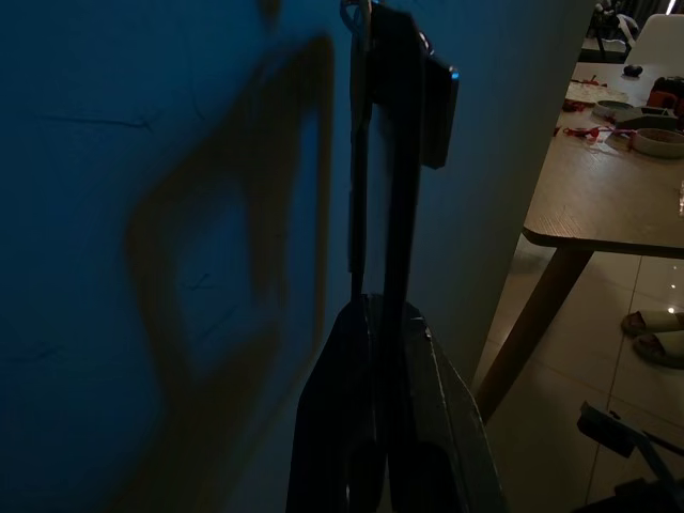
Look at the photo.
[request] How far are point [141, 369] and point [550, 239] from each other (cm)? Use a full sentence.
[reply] The 3D distance between point [141, 369] and point [550, 239] comes to 55.2 cm.
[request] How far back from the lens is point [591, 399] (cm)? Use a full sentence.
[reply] The estimated depth of point [591, 399] from the camera is 96.8 cm.
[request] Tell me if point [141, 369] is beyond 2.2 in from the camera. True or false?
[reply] true
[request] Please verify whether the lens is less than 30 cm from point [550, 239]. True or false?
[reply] false
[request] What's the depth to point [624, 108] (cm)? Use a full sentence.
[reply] Measured from the camera, point [624, 108] is 87.9 cm away.
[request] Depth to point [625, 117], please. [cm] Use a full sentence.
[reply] Seen from the camera, point [625, 117] lies at a depth of 82.2 cm.
